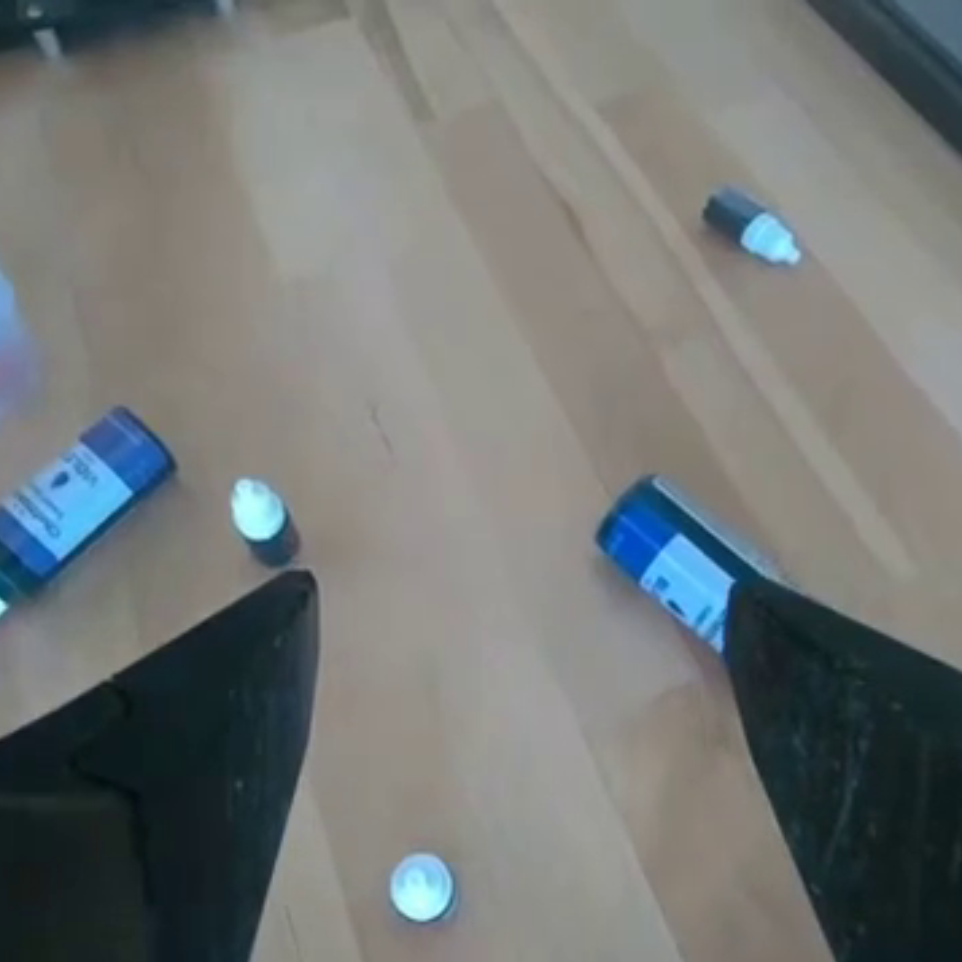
Seen from the wrist camera, should the robot steer its gripper right or left to approach the blue-purple bottle located at (57, 513)?
[1] right
[2] left
[2]
Taking error as where the robot ended minus where it should be, in image x increasing rightward: if it should be at the blue-purple bottle located at (57, 513) but ended at the blue bottle located at (669, 548), is the error positive or negative?
[1] positive
[2] negative
[1]
